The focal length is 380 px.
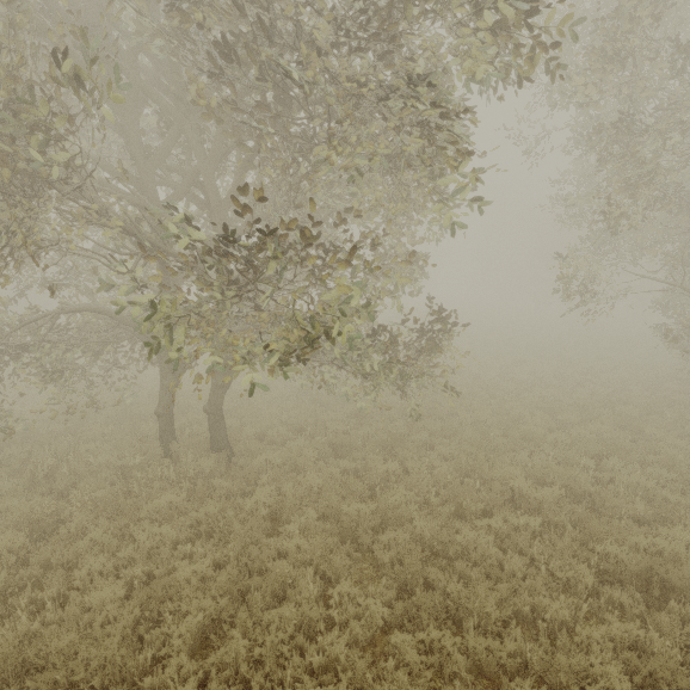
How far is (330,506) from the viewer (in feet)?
25.0

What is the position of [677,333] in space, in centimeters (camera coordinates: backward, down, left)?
(-1602, -44, -1400)

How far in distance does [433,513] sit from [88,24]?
11604 millimetres

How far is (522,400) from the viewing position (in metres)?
13.9

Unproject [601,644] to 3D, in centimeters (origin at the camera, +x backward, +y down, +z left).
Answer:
(-474, 384, -328)

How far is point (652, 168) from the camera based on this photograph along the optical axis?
9483mm

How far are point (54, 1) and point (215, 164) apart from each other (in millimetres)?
3693

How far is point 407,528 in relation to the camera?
23.3 ft

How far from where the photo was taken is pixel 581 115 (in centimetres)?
1343

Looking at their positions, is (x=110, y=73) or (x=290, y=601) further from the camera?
(x=110, y=73)

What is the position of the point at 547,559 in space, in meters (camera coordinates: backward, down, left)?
(-6.29, 3.63, -3.41)

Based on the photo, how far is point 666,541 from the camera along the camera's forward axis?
6430 millimetres

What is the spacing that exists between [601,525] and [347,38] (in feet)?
27.6

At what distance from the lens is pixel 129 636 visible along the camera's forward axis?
4770mm

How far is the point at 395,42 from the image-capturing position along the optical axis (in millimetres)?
4887

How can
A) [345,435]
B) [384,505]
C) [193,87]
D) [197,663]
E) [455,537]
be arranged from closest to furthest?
[197,663] < [193,87] < [455,537] < [384,505] < [345,435]

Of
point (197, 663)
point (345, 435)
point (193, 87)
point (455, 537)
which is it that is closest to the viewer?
point (197, 663)

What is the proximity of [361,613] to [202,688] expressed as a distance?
2179 millimetres

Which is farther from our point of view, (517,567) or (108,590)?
(517,567)

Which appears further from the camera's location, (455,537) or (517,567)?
(455,537)

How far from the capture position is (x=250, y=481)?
28.1ft

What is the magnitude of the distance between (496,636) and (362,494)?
3.76 m
